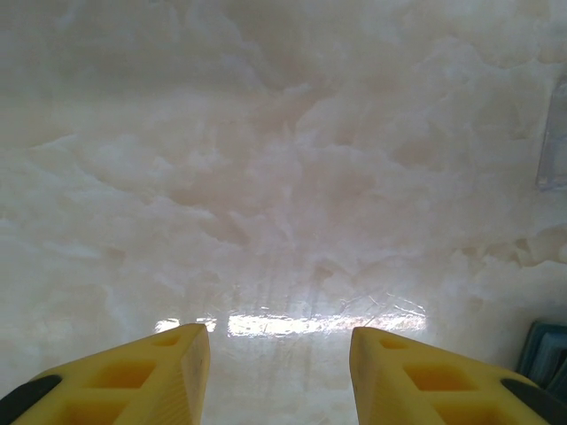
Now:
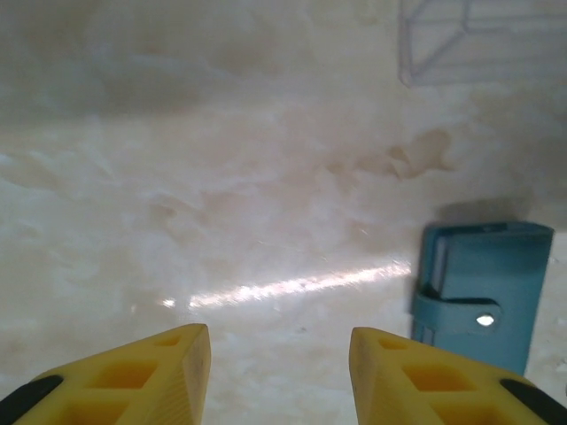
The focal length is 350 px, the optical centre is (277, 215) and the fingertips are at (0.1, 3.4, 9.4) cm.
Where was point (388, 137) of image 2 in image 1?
[517, 230]
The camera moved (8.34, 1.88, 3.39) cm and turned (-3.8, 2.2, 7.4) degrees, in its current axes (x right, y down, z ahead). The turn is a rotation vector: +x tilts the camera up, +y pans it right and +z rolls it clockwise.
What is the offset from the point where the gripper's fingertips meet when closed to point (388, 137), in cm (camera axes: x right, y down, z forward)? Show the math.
Match in image 1: (517, 230)
Lens distortion: small
With the camera's turn undone = (517, 230) rotated by (3.8, -2.2, -7.4) degrees = (497, 177)
Shift in x = 497 − 388 = 109 px
Pixels from centre = 497 − 277 = 220 px
Depth = (focal length × move right − pixels from centre × move ahead) / shift = (350 × 8.34 − 220 × 3.39) / 109 = (2919 − 745.8) / 109 = 2173.2 / 109 = 19.9 cm
Right of the camera = (x − centre x) × depth / focal length = (388 − 277) × 19.9 / 350 = 6.3 cm
Down from the camera = (y − centre y) × depth / focal length = (137 − 215) × 19.9 / 350 = -4.4 cm
Offset = (right, down, depth) − fingertips = (6.3, -4.4, 19.9) − (0.1, 3.4, 9.4) = (6.2, -7.8, 10.5) cm
Between the fingers? no
